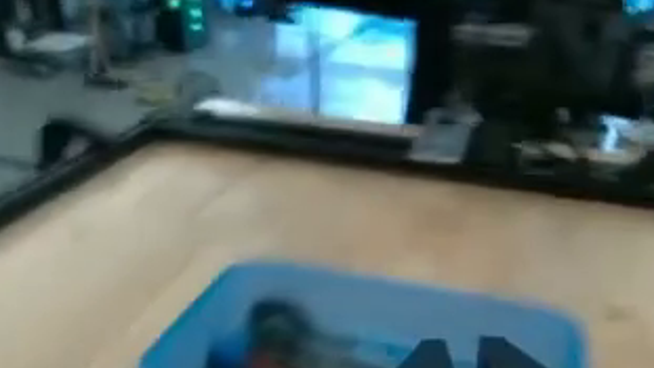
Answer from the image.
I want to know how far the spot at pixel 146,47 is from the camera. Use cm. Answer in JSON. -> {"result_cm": 438.8}
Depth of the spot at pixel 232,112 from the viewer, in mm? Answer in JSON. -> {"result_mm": 814}
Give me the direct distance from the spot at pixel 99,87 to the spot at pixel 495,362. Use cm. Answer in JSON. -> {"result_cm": 407.2}
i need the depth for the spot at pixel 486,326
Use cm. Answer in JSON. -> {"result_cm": 39.6}
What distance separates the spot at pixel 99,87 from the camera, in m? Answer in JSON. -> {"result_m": 3.926}
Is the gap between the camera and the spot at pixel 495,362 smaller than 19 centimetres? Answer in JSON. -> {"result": true}
